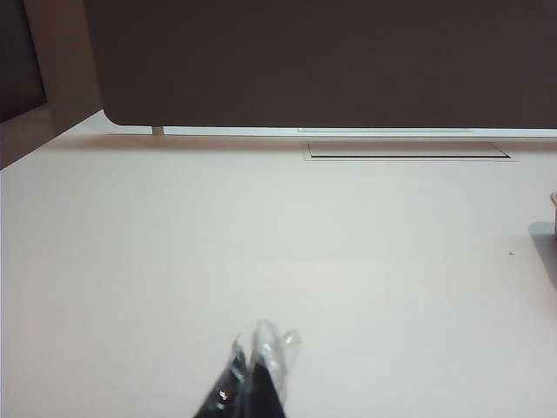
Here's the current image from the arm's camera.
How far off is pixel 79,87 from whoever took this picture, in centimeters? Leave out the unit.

275.0

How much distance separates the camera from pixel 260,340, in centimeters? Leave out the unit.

32.3

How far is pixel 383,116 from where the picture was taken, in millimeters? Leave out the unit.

812

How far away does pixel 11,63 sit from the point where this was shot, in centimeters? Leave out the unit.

276.9

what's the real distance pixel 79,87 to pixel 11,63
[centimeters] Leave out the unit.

52.8

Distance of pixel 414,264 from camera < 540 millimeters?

yes

